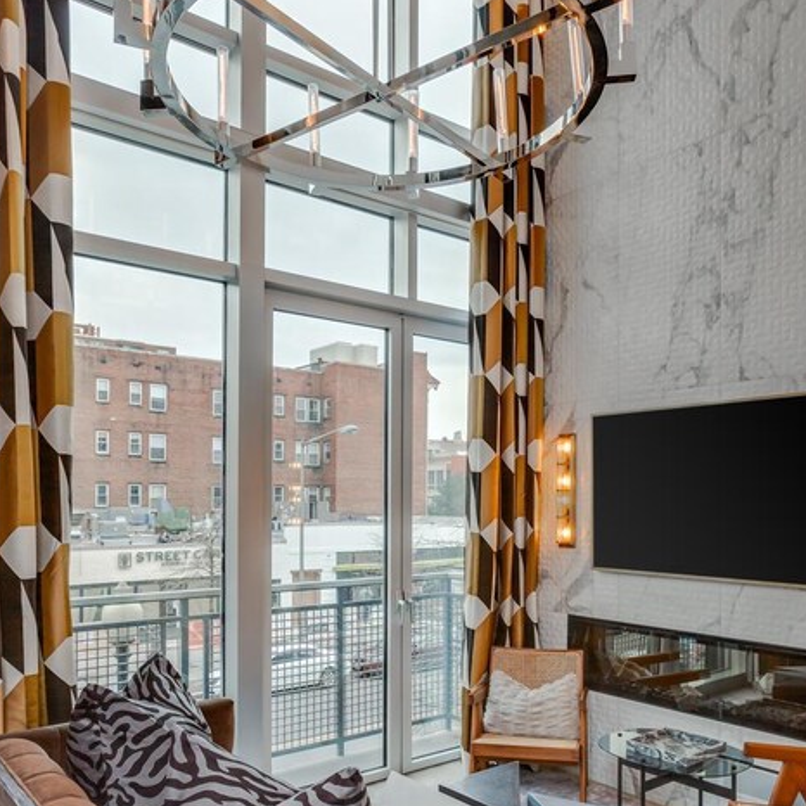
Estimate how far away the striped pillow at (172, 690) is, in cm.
260.9
